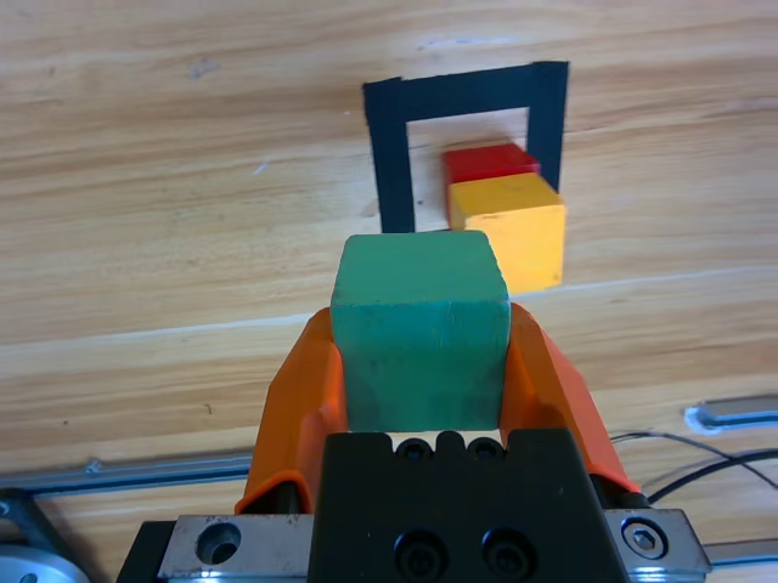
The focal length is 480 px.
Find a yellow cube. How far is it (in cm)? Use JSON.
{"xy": [517, 209], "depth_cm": 18.9}
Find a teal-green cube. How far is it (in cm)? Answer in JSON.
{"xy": [419, 309], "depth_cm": 11.1}
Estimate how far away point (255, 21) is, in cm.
22.0
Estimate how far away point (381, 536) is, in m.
0.063
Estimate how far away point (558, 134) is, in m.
0.251
